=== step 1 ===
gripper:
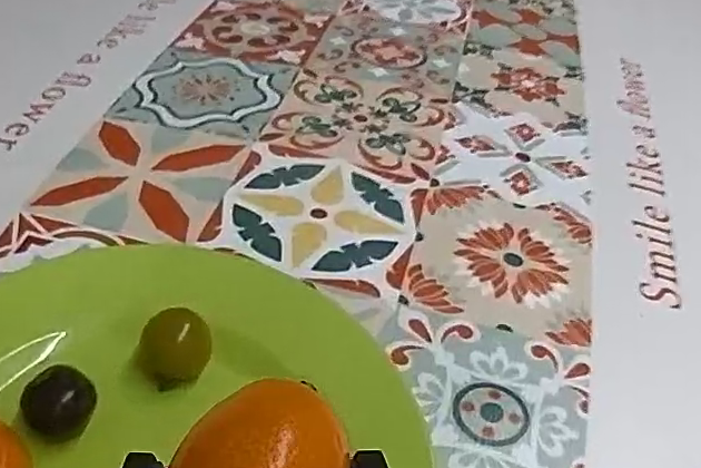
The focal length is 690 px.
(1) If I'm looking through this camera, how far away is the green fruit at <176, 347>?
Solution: roughly 25.5cm
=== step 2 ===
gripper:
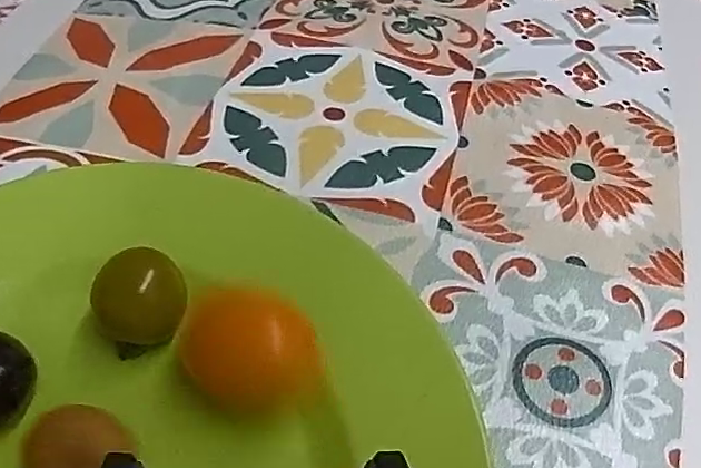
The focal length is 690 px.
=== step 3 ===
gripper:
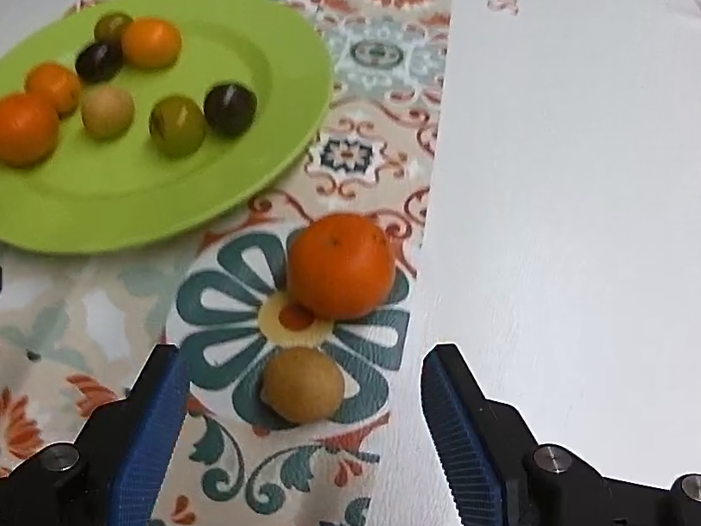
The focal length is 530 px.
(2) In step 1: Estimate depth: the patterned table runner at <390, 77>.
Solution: roughly 43.2cm
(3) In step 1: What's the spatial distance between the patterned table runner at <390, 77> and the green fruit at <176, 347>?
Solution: roughly 26.7cm
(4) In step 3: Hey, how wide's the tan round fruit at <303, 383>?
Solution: roughly 2.8cm
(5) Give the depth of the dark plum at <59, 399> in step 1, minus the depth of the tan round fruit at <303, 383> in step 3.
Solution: 7.3cm
